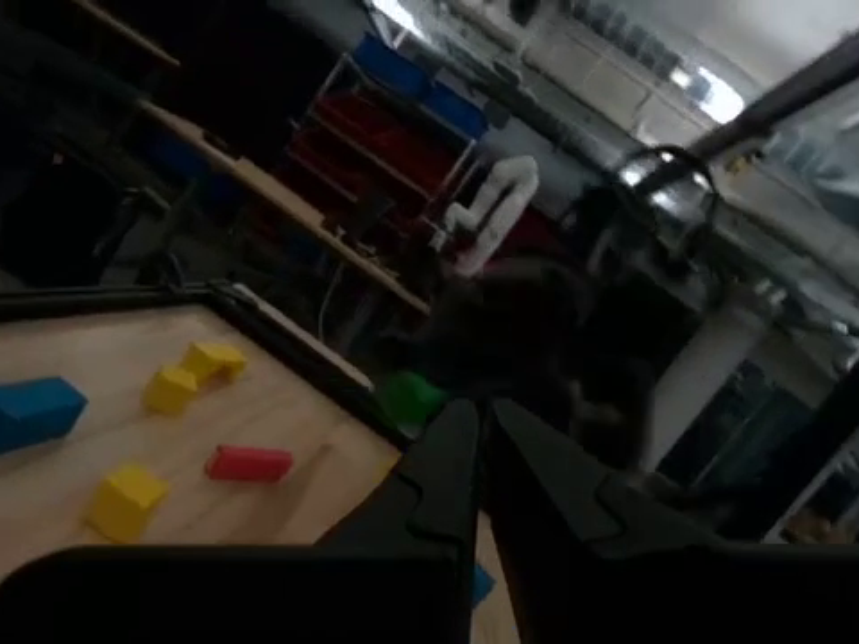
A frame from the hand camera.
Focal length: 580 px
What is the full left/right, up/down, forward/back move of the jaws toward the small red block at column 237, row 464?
left 165 millimeters, down 204 millimeters, forward 299 millimeters

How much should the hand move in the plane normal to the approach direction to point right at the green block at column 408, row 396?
left 23 millimeters, down 94 millimeters

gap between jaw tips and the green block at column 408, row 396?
about 222 millimeters

